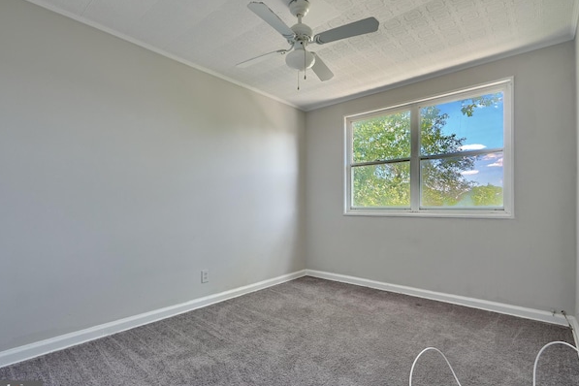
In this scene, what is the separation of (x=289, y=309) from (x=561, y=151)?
2823 mm

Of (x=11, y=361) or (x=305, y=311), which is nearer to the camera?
(x=11, y=361)

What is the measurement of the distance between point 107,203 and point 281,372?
185cm

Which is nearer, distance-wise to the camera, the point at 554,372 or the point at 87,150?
the point at 554,372

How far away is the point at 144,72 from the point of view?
8.65 feet

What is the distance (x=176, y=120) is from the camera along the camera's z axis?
2.85 meters

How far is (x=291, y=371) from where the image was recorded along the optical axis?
1.83 meters

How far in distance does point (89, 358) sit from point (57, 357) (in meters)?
0.23

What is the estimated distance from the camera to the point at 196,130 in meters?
3.02

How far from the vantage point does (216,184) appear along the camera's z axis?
126 inches

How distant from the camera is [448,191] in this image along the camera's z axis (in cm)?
323

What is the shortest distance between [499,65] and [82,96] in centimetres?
375

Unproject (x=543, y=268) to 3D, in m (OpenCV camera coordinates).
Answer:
(2.26, 0.67, 2.62)

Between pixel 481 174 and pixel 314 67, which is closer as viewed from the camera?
pixel 314 67

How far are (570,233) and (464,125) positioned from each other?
1342mm

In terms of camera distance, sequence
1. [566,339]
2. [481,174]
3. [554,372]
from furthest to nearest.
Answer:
[481,174], [566,339], [554,372]

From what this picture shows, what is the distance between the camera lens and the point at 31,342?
6.49 ft

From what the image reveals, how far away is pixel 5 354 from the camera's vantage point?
1868 millimetres

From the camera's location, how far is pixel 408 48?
269cm

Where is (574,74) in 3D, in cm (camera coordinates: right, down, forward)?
(239, -100, 249)

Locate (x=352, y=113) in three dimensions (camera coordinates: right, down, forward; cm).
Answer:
(85, -107, 397)

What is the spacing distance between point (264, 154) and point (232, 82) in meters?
0.93

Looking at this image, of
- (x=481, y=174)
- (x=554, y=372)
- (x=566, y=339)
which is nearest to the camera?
(x=554, y=372)
